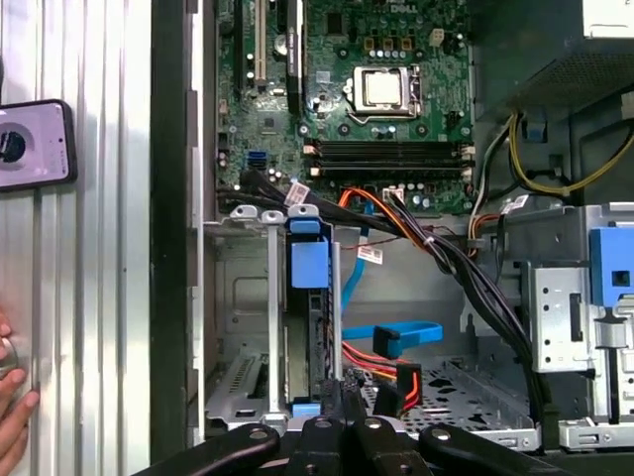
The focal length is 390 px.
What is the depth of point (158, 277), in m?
0.205
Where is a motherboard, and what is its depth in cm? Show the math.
Pixel: (347, 93)
Endpoints: (218, 107), (470, 107)
Size in the image = 470 - 218 = 252 px
Physical size: about 24.2 cm
Depth = focal length * physical size / size in the image = 390 * 24.2 / 252 = 37.5 cm
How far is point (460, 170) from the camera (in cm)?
35.4
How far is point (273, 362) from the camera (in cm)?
22.5
